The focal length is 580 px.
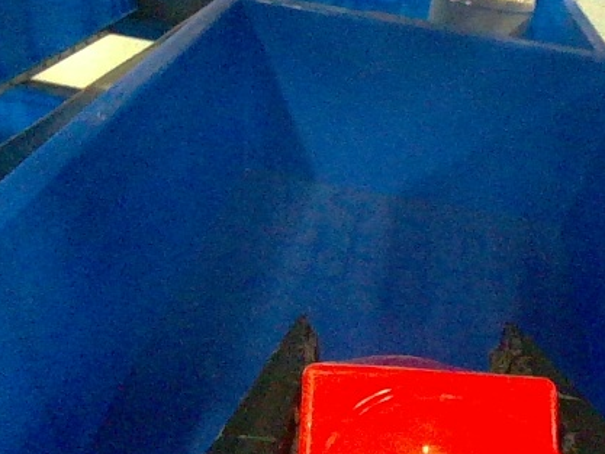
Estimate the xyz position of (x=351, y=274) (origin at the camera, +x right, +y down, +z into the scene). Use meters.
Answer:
(0.041, 0.039, 0.478)

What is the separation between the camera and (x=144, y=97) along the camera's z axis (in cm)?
33.6

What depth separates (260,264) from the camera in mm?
479

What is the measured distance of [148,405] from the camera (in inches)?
14.52

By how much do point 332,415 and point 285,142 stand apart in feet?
1.61

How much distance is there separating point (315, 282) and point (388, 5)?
1.861 feet

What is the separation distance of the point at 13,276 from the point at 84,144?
0.236ft

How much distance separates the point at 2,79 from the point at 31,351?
1.824 feet

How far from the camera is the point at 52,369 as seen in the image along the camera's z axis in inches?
11.39

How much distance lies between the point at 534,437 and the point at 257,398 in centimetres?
3.5

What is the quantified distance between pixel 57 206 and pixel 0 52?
1.742ft

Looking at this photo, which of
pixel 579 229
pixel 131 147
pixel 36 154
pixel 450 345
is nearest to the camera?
pixel 36 154

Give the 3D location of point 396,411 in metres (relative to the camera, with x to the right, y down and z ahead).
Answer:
(0.011, 0.022, 0.069)

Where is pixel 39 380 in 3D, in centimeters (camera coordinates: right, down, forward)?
(-11.9, 7.0, 28.0)

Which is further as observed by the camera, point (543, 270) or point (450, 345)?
point (543, 270)

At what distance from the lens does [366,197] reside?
21.90 inches

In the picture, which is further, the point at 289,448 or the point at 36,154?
the point at 36,154

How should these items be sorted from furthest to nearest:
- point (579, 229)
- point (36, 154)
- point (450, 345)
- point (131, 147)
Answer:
point (579, 229)
point (450, 345)
point (131, 147)
point (36, 154)

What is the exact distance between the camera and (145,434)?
1.161 ft

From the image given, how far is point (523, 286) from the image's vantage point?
0.48m

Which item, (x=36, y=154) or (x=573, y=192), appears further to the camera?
(x=573, y=192)

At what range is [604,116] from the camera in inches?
18.46

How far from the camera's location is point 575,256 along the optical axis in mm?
490
